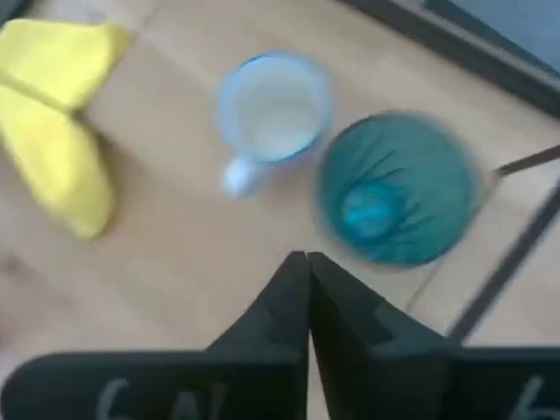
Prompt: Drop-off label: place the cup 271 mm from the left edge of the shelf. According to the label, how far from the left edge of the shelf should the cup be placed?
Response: 271 mm

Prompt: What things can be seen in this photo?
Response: There is a white cup with a blue rim, a round teal container with something blue in it, a yellow cloth-like item, some dark bars, a light wood-coloured surface and the dark gripper.

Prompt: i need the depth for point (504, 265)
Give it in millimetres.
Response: roughly 391 mm

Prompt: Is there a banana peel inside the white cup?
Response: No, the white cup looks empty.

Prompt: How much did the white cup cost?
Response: The photo can't show what the cup cost, so I can't tell.

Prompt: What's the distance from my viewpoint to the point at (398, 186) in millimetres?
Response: roughly 379 mm

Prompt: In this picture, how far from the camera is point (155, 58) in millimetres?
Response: roughly 430 mm

